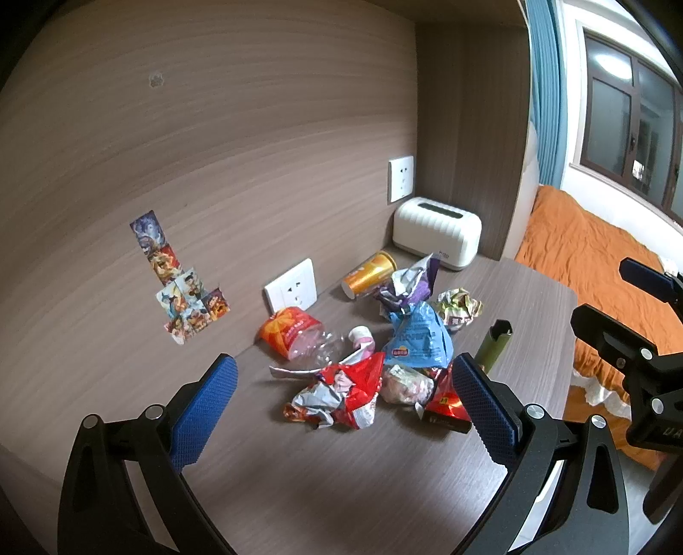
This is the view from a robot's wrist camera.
Q: What's the depth of the spot at pixel (468,83) in this frame, in inches? No need to be exact.
A: 14
Q: Would you say the spot at pixel (380,243) is behind the spot at pixel (428,459), depth-wise, from the camera's view?
A: yes
Q: Please report the distance between the lens and the spot at pixel (319,172). Report lengths in inches. No need to be exact.
A: 13
Q: dist the spot at pixel (480,109) to the spot at pixel (380,243), in inches? No need to be exact.
A: 13
Q: The spot at pixel (480,109) or the spot at pixel (456,414): which one is nearer the camera?
A: spot at pixel (456,414)
Q: What depth would a depth sensor at the camera report for the spot at pixel (148,247), in inches? No need to be exact.
A: 8
